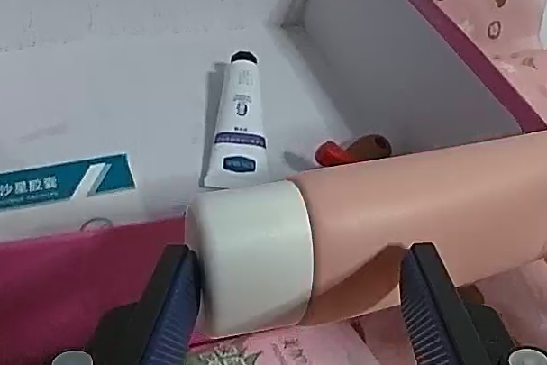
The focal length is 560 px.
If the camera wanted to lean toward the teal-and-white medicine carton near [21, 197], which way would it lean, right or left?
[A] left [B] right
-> [A]
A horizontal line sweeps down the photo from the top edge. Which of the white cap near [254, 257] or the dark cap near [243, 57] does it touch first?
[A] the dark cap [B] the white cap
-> [A]
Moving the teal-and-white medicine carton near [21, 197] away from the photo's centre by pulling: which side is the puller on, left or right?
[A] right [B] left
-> [B]
